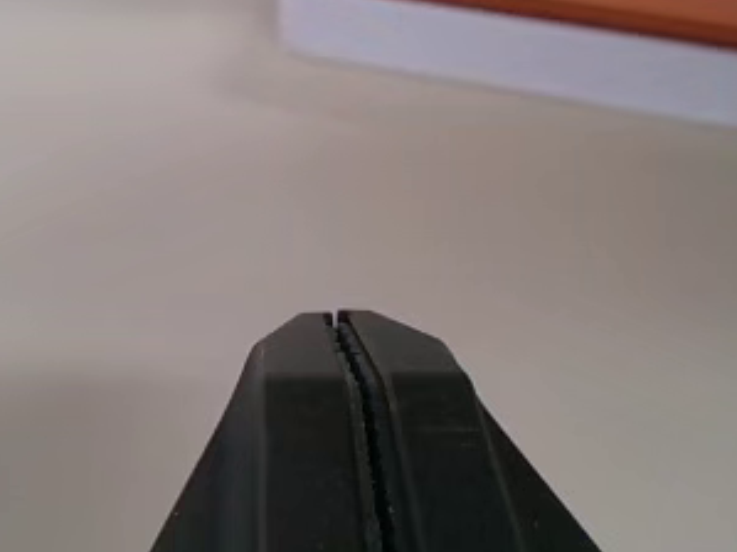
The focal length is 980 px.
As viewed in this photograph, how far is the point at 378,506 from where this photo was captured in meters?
0.068

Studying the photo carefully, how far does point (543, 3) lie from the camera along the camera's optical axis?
220 mm

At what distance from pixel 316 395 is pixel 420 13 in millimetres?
164

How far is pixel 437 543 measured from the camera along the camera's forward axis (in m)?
0.065

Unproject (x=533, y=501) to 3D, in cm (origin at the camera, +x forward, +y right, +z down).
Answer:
(7.0, 1.1, 1.6)

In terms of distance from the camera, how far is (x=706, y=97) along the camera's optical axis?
8.83 inches

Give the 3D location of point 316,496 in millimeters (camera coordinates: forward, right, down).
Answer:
(66, -4, 15)

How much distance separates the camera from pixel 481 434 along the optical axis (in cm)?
7.4

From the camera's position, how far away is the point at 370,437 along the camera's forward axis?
73mm

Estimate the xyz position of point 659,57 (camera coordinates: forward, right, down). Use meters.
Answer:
(0.220, 0.063, -0.048)

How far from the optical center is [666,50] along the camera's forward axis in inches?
8.60

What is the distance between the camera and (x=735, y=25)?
0.218 m

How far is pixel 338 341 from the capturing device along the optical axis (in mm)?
88

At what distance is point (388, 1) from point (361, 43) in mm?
13
